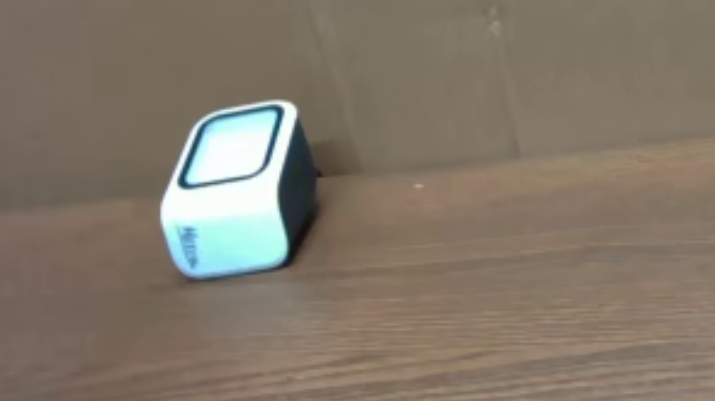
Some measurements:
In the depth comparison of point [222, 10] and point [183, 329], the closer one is point [183, 329].
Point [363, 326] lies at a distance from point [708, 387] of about 212 mm.
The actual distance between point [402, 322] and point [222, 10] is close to 351 mm.
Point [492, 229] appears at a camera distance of 548 mm.
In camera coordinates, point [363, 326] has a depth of 488 mm.
